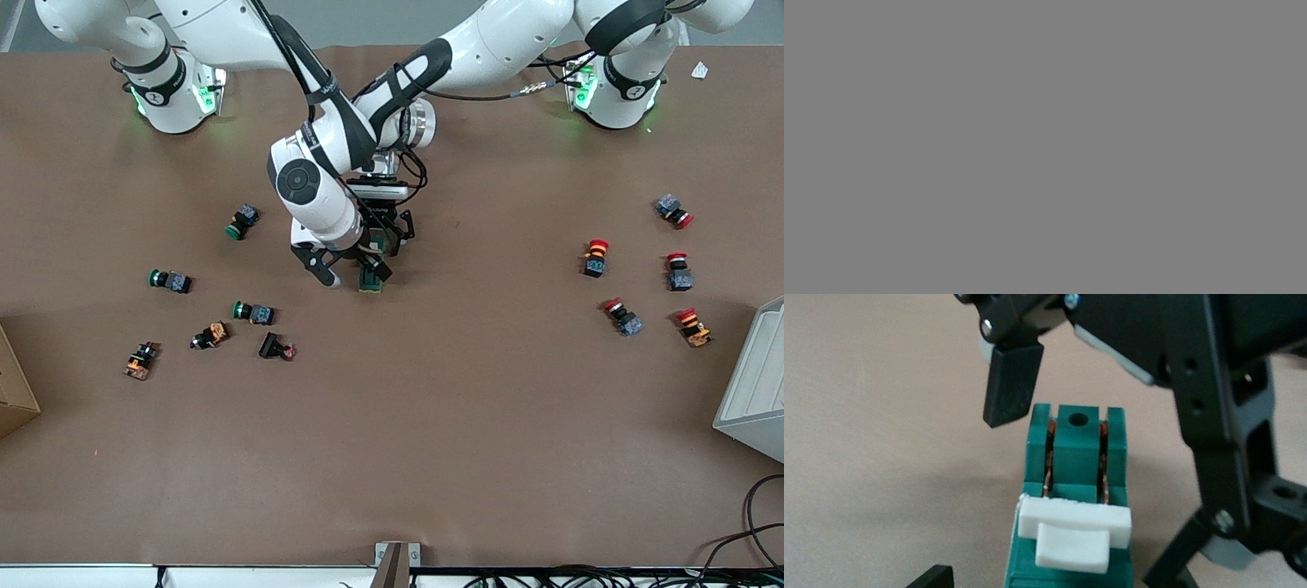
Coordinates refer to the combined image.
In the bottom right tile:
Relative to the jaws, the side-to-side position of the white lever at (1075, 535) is 0.9 centimeters to the right.
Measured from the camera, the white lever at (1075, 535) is 11.5 centimeters away.
